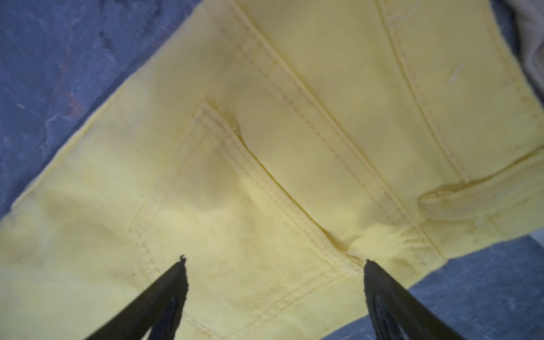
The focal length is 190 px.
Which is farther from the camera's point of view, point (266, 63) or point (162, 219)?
point (162, 219)

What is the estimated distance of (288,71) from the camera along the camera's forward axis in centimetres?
10.4

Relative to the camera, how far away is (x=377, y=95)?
0.328 feet

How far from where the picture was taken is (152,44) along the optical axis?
0.369ft

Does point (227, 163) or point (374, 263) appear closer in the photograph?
point (374, 263)

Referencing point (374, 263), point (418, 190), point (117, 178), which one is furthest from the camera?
point (117, 178)

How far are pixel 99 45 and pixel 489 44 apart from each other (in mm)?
209

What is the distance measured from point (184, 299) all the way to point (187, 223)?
57mm

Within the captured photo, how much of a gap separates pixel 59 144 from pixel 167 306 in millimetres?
148

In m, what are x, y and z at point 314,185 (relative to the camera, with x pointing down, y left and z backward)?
(0.013, -0.026, -0.123)

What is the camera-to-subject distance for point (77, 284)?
0.547 feet

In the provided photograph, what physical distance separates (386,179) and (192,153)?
12.3cm

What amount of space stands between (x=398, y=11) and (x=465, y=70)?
0.136 feet

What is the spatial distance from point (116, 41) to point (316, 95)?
124 millimetres

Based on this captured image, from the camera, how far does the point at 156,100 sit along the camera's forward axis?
0.121 meters

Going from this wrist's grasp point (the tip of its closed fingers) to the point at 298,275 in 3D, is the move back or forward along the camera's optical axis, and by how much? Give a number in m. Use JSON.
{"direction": "forward", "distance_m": 0.049}

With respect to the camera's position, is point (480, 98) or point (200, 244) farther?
point (200, 244)

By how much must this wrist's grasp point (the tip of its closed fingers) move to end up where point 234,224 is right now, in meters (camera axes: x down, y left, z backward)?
(-0.009, 0.028, -0.043)

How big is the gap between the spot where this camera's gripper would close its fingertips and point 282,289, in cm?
6.7

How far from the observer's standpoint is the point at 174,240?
0.144 meters

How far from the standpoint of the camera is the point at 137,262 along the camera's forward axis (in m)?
0.154

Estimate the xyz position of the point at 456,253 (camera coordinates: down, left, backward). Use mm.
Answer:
(54, -116, -122)

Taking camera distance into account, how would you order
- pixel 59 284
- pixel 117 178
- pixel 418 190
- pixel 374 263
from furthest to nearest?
pixel 59 284, pixel 117 178, pixel 418 190, pixel 374 263

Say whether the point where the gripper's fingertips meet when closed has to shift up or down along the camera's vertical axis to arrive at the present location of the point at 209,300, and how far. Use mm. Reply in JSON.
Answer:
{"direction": "down", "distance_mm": 57}

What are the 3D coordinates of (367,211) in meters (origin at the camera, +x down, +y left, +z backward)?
(0.029, -0.060, -0.123)

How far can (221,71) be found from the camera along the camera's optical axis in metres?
0.109

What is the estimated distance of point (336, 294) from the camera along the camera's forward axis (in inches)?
5.69
